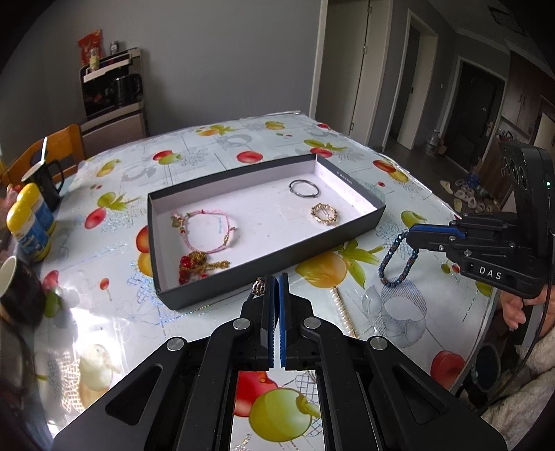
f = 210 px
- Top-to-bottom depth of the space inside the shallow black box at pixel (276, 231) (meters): 0.036
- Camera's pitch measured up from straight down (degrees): 46
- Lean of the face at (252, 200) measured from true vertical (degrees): 89
